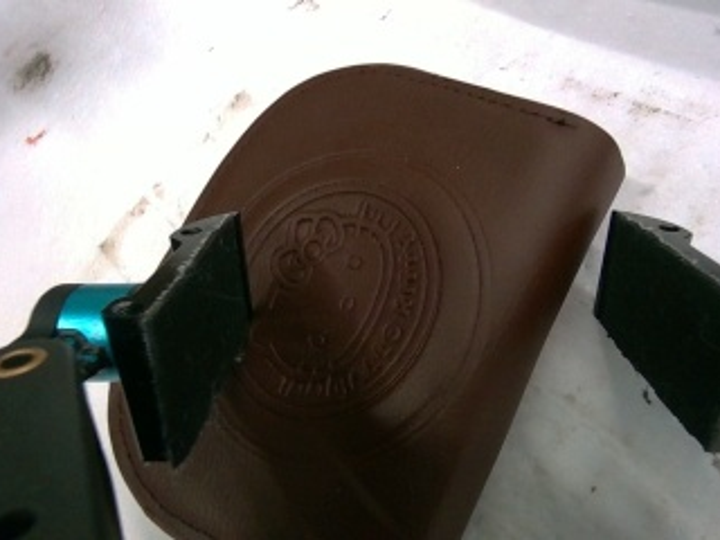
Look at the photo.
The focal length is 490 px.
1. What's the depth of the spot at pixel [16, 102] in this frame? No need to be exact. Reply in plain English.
The depth is 252 mm.
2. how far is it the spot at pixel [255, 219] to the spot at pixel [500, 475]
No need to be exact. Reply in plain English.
Somewhere around 72 mm.
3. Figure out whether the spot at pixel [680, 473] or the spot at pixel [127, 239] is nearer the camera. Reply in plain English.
That would be the spot at pixel [680, 473].
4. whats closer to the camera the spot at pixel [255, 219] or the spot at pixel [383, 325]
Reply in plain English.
The spot at pixel [383, 325] is nearer.
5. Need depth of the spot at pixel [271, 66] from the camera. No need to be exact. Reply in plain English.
The depth is 181 mm.
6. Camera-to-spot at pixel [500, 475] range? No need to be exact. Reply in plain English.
Maybe 94 mm.
